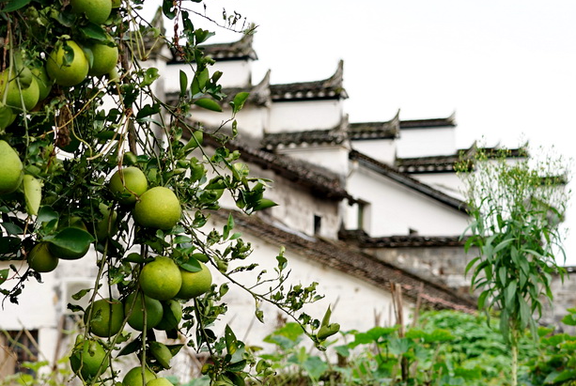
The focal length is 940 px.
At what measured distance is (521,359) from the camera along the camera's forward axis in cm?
936

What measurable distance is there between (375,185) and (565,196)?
52.5ft

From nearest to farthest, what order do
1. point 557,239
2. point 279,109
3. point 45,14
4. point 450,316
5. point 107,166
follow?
point 45,14, point 107,166, point 557,239, point 450,316, point 279,109

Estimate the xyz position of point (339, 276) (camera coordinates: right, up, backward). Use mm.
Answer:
(671, -1089, -12207)

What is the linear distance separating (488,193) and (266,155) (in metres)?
12.7

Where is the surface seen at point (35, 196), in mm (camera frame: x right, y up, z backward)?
(-294, -4, -1081)

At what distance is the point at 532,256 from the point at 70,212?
3.42m

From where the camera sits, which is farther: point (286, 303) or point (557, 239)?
point (557, 239)

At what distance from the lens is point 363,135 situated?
21.8m

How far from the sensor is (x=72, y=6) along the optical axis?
114cm

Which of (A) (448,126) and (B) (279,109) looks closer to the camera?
(B) (279,109)

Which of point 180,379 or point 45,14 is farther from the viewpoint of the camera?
point 180,379

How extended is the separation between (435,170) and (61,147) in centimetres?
2177

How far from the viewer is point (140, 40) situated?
52.8 inches

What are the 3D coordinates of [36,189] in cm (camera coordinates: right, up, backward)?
(-30, 0, -109)

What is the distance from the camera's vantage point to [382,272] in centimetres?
1501

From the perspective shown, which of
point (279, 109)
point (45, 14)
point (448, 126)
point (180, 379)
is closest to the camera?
point (45, 14)

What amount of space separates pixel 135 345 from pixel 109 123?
0.32m

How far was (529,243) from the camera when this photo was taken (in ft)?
14.3

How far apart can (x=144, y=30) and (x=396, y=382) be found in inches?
164

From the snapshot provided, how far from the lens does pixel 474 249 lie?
14953mm

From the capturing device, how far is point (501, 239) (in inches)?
172

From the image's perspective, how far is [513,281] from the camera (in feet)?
14.4
